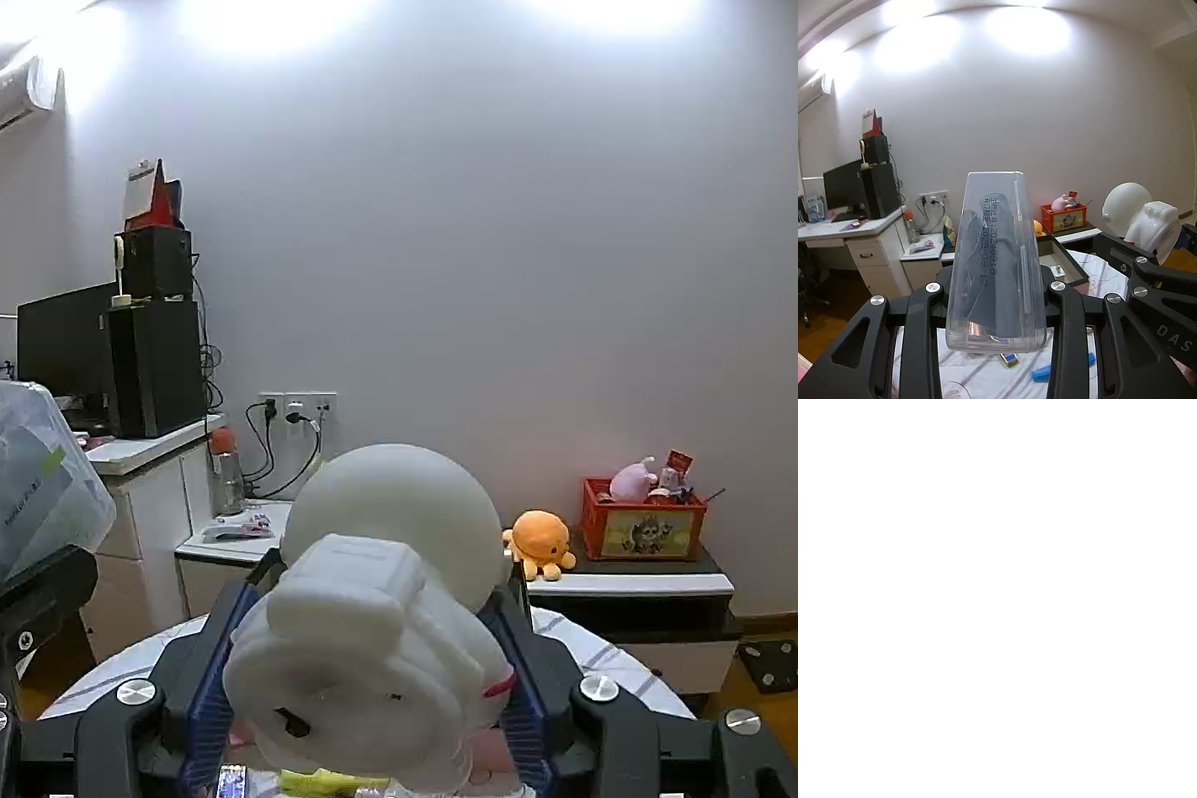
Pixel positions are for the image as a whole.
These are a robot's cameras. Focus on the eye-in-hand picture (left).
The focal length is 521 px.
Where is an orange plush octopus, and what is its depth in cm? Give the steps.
Pixel: (542, 543)
Edges: (521, 512), (561, 578)
Span in pixels = sqrt((561 - 521)^2 + (578 - 512)^2) = 77 px
Physical span ≈ 18.6 cm
Distance = focal length * physical span / span in pixels = 521 * 18.6 / 77 = 125.9 cm
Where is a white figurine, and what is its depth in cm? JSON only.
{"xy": [374, 627], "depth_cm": 7.0}
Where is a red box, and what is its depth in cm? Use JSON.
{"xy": [643, 531], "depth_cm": 118.6}
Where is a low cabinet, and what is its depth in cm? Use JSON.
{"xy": [635, 602], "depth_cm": 107.3}
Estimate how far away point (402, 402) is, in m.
1.461
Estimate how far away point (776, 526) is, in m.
1.270
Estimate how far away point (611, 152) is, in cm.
112.4
